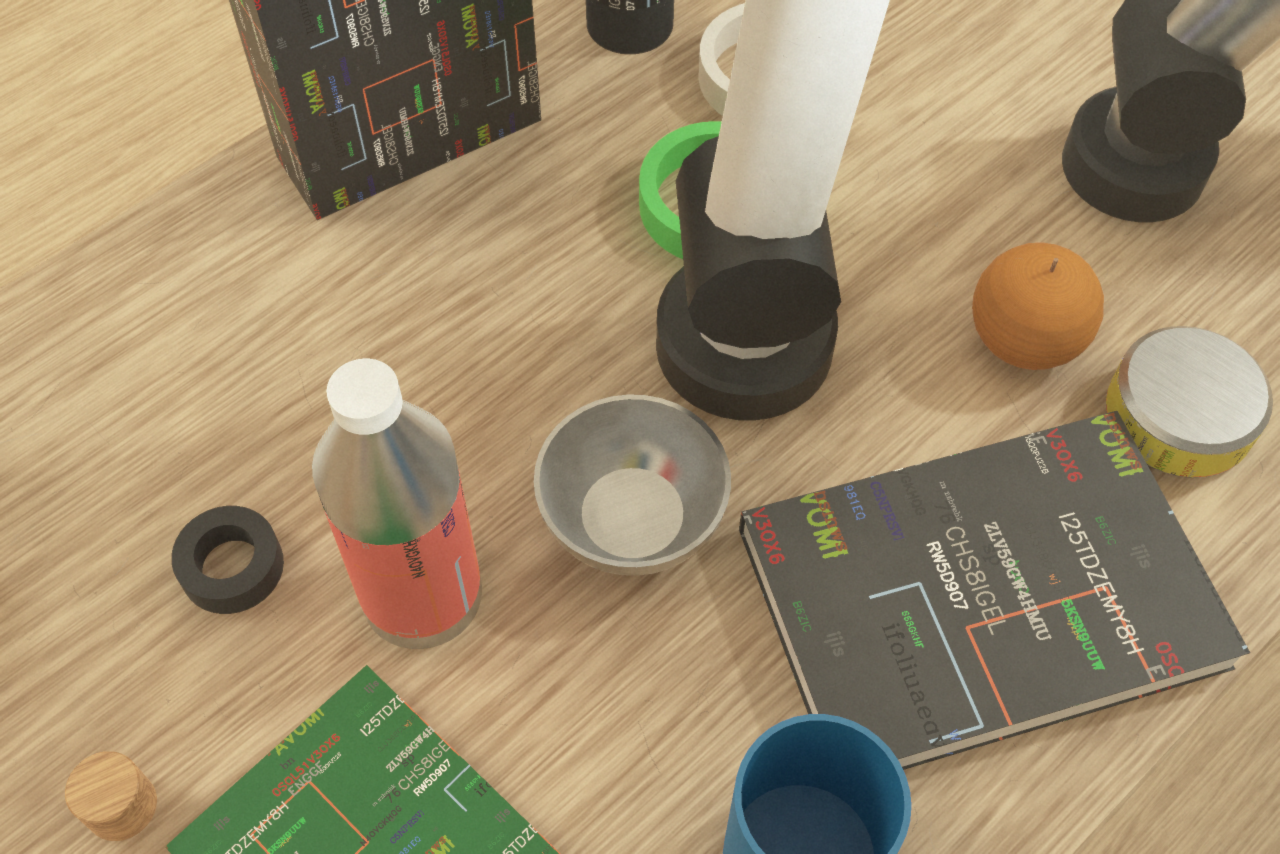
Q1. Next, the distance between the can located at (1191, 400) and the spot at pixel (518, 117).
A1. Roughly 44.7 cm

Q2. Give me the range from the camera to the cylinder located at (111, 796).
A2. Roughly 70.9 cm

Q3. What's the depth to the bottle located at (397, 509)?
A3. Roughly 65.8 cm

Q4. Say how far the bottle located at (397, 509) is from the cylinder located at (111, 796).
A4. Roughly 20.7 cm

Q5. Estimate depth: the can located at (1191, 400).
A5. Roughly 82.3 cm

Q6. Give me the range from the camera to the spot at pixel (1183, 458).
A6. Roughly 81.8 cm

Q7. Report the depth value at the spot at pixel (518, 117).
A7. Roughly 95.9 cm

